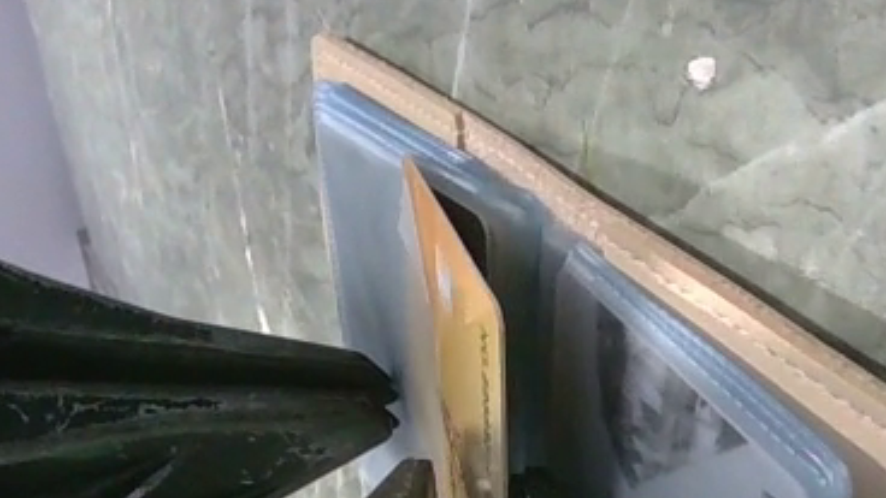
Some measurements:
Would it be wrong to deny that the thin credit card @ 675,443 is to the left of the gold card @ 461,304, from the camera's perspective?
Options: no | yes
no
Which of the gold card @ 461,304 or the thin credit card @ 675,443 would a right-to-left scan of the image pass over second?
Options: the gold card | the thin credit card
the gold card
